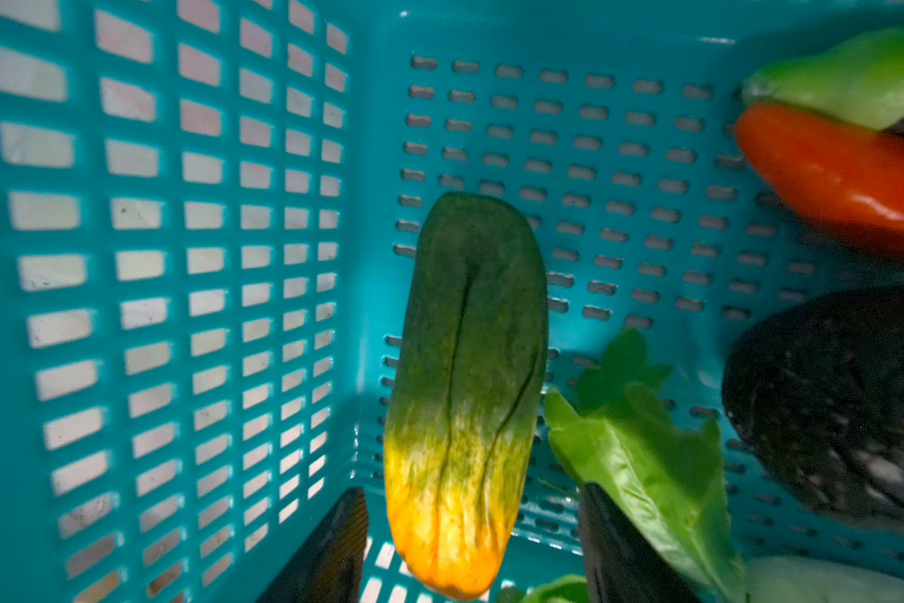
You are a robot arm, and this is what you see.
Measured sideways from the fingers, the position of the red pepper is 105 millimeters right.
Measured sideways from the fingers, the position of the teal basket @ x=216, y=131 is 60 millimeters left.
Along the gripper's pointing direction, the teal basket lies ahead of the fingertips by 34 millimeters.
In the camera picture, the jaws need to travel toward the red pepper by going up.
In the tool frame, the up-or-down offset from the tool line to the teal basket is 82 millimeters up.
Measured along the approach axis, the fingertips are short of the red pepper by 30 millimeters.
